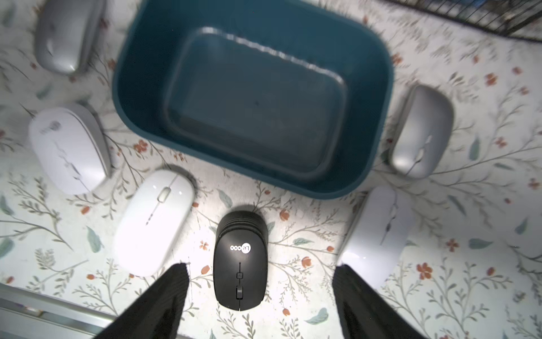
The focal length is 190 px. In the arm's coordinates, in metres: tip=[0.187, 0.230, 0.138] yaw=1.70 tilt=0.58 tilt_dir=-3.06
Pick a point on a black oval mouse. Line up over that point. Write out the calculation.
Black oval mouse: pixel (240, 258)
Spot straight below the gripper: (260, 232)
Gap right in the picture ≈ -0.018 m
Gap up in the picture ≈ -0.022 m
Picture right, in the arm's axes = (cos(yaw), sin(yaw)) = (cos(1.70), sin(1.70)) = (-0.129, 0.992)
Picture up, in the arm's axes = (-sin(yaw), cos(yaw)) = (-0.992, -0.129)
Move = gap right * picture right + gap up * picture up = -0.018 * (-0.129, 0.992) + (-0.022) * (-0.992, -0.129) = (0.024, -0.015) m
New position = tip + move = (0.187, 0.230) + (0.024, -0.015) = (0.211, 0.215) m
Length of the move = sqrt(0.024^2 + (-0.015)^2) = 0.028 m
Lined up to begin with (within 0.02 m)? 0.028 >= 0.02, so no
